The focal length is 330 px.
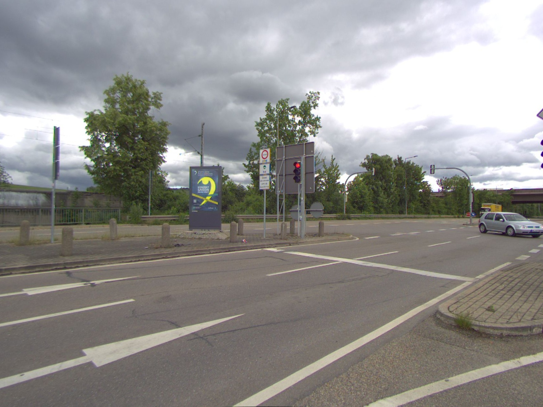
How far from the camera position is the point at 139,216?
22456 millimetres

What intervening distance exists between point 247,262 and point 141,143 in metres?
17.9

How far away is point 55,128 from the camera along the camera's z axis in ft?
36.0

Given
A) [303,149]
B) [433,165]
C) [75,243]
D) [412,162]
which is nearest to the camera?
[75,243]

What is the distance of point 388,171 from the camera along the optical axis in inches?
2204

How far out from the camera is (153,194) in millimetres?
24842

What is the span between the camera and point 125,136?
2298 centimetres

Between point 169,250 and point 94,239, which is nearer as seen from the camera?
point 169,250

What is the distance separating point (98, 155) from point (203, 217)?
12.4 metres

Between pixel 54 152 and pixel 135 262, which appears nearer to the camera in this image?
pixel 135 262

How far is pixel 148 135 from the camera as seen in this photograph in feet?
81.4

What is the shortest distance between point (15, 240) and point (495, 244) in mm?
18186

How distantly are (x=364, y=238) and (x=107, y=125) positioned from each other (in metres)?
17.4

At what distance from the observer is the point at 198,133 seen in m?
35.6

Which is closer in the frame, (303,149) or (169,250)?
(169,250)

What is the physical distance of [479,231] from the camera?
2201cm

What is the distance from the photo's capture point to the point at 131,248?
935 centimetres

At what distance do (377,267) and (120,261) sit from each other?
6327 millimetres

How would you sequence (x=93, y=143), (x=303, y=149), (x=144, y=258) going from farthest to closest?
(x=93, y=143), (x=303, y=149), (x=144, y=258)

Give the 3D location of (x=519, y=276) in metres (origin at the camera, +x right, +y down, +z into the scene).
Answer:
(4.88, 1.39, 6.64)

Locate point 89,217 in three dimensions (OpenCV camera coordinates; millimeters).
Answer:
(-11327, 846, 20629)

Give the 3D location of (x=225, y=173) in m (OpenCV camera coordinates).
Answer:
(-4.43, -2.77, 31.74)

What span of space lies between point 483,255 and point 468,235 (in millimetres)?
8130
